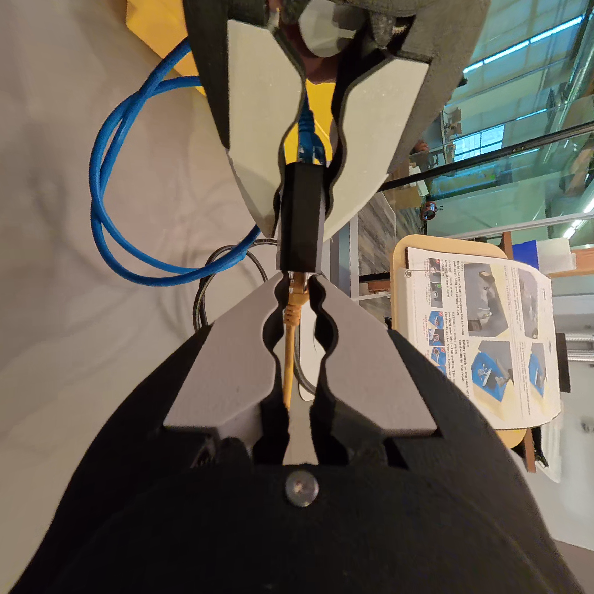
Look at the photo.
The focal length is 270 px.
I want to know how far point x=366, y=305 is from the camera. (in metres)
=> 2.924
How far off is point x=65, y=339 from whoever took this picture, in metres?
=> 0.201
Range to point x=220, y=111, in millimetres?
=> 107
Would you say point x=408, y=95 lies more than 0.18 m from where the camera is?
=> no
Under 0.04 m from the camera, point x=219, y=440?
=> no
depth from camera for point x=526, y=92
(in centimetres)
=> 492.8
